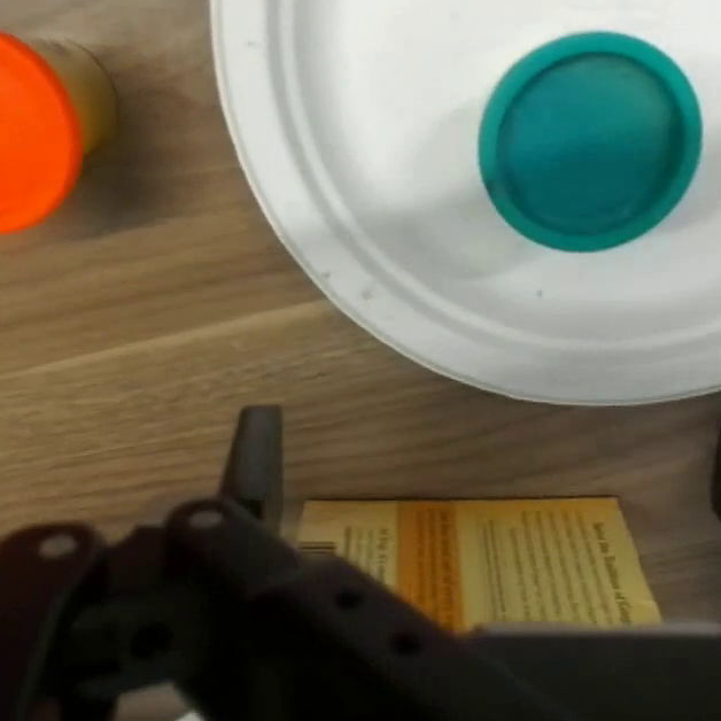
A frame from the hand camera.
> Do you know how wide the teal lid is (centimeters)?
5.0
